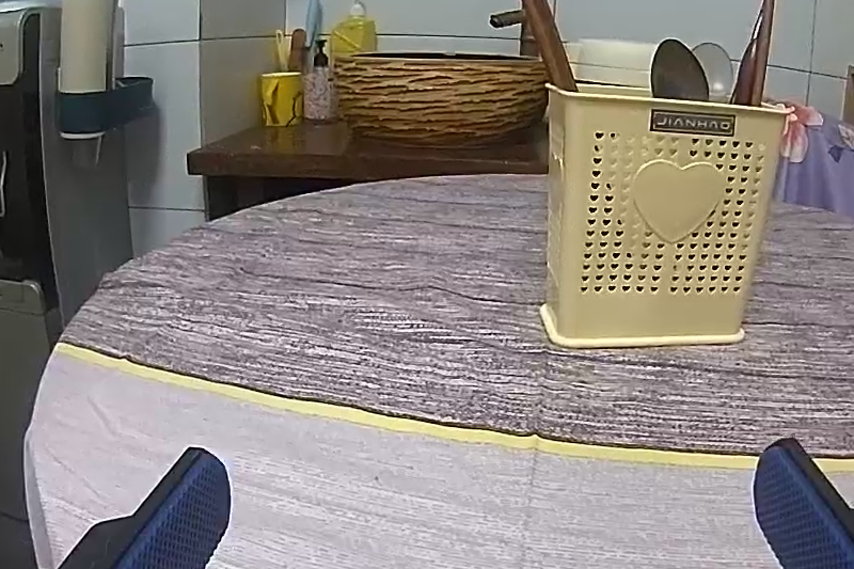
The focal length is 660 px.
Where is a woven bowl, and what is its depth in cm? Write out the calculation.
Location: (415, 96)
Edges: (440, 54), (440, 144)
Size in pixels = 144 - 54 = 90 px
Physical size ≈ 13.9 cm
Depth = focal length · physical size / size in pixels = 660 · 13.9 / 90 = 101.9 cm
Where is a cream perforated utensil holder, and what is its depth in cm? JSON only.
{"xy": [659, 188], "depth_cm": 36.6}
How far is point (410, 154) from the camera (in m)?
0.979
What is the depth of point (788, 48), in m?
1.303
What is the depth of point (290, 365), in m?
0.360
